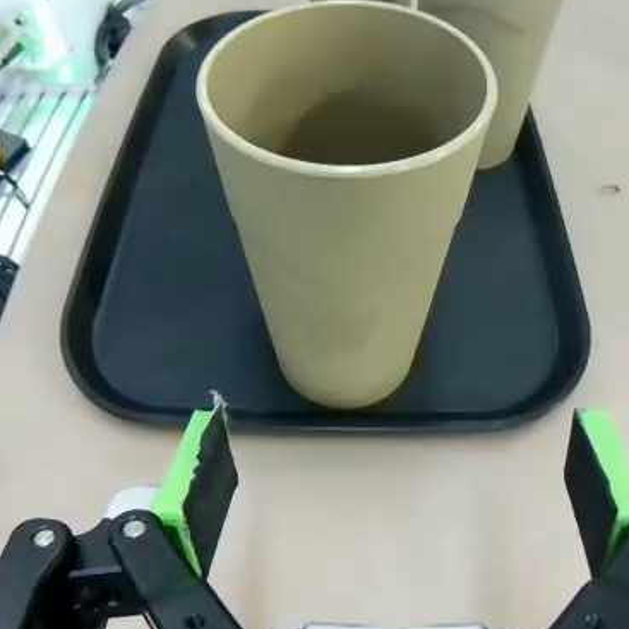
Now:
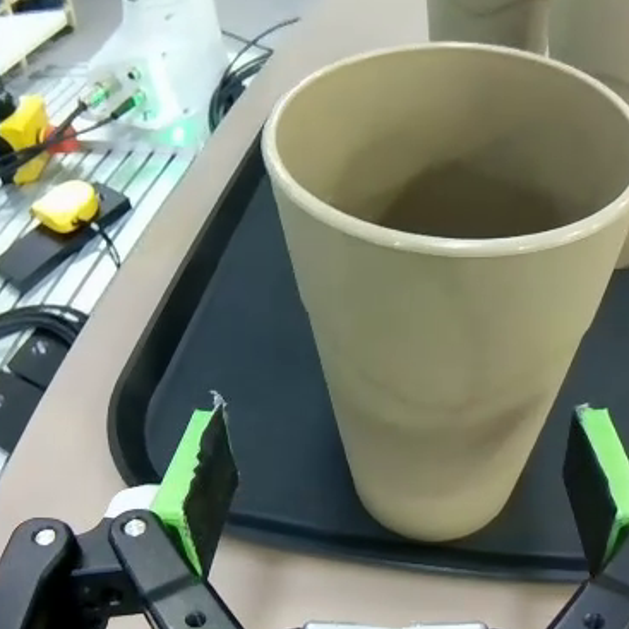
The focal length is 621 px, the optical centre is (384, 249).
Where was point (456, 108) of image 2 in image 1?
[341, 53]
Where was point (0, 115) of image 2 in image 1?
out of view
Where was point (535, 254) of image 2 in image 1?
[409, 170]
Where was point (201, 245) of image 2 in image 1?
[117, 180]
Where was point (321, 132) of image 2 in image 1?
[236, 83]
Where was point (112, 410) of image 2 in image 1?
[63, 337]
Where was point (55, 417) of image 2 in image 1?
[10, 353]
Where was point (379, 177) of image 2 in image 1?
[281, 112]
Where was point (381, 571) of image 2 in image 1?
[312, 440]
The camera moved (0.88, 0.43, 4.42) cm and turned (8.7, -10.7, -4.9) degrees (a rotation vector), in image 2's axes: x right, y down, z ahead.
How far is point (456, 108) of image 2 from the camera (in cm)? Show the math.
In image 1: (341, 53)
Lens distortion: too large to triangulate
Estimated depth ~ 17.4 cm
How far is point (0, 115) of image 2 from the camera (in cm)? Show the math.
In image 1: out of view, so can't triangulate
Estimated depth ~ 61.7 cm
